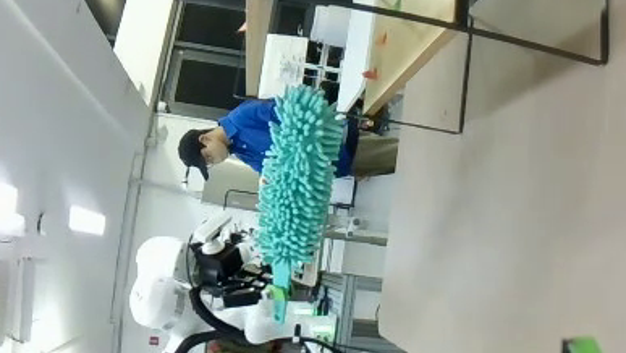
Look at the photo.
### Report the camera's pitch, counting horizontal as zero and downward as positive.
6 deg.

